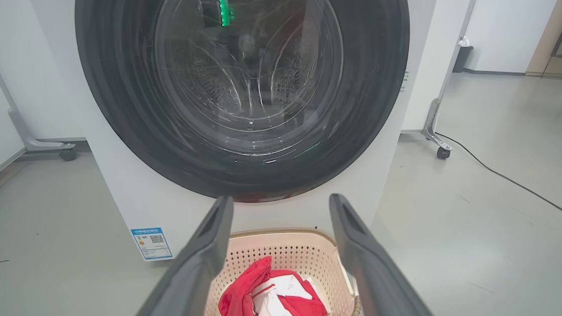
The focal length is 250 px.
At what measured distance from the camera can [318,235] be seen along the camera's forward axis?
1.726 ft

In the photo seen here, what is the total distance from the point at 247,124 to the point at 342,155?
7.45 inches

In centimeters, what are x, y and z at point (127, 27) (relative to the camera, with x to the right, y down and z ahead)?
(-20.6, -17.5, 32.2)

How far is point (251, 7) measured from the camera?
14.76 inches

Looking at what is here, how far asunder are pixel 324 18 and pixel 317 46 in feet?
0.146

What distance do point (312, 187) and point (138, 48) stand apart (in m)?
0.372

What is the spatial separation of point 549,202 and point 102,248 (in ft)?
4.749

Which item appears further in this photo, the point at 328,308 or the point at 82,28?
the point at 328,308

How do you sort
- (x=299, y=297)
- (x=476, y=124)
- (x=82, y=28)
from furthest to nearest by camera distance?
(x=476, y=124), (x=299, y=297), (x=82, y=28)

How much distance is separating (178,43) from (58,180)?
33.97 inches

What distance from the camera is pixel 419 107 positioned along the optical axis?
1165 mm

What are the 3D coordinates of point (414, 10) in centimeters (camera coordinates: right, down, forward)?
(20.7, -22.7, 37.6)

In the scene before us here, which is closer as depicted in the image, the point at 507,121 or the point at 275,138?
the point at 275,138

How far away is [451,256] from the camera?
65.6 centimetres

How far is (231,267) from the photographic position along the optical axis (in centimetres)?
53.9

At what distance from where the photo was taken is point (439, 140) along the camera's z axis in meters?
1.134

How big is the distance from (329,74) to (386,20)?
11.8 centimetres

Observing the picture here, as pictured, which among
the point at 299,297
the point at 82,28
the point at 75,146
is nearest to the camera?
the point at 82,28

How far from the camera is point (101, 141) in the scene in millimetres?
408

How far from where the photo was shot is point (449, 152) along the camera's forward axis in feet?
3.554

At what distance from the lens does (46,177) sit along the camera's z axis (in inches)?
34.76

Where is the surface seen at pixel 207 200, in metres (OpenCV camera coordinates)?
(-0.153, 0.091, 0.515)

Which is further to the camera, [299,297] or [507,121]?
[507,121]
